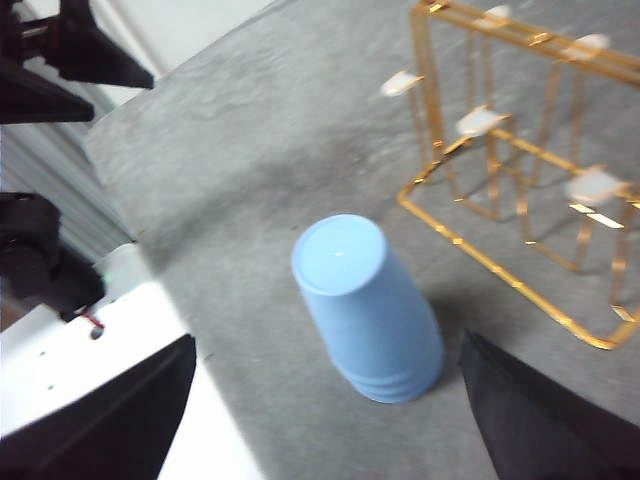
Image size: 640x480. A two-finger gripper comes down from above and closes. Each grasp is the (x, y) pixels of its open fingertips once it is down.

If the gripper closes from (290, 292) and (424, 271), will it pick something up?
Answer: Yes

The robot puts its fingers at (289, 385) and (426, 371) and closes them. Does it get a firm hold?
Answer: No

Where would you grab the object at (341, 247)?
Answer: [[297, 324], [415, 258]]

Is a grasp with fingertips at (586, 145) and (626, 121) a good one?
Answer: No

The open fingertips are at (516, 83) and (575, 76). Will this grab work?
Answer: No

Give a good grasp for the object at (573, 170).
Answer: [[544, 115], [609, 108]]

